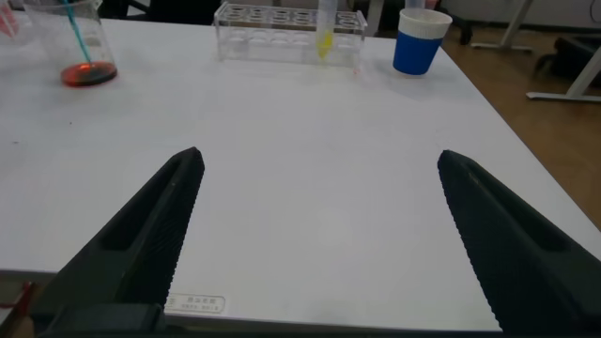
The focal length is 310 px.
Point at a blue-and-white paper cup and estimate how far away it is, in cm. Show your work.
Position in the image: (424, 23)
Endpoints: (397, 39), (439, 44)
Span in the image = sqrt((439 - 397)**2 + (44 - 39)**2) = 42 px
Physical span ~ 6.3 cm
Distance = focal length * physical span / span in the image = 310 * 6.3 / 42 = 46.5 cm
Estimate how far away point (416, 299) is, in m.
0.23
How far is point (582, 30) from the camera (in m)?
3.22
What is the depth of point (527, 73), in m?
2.34
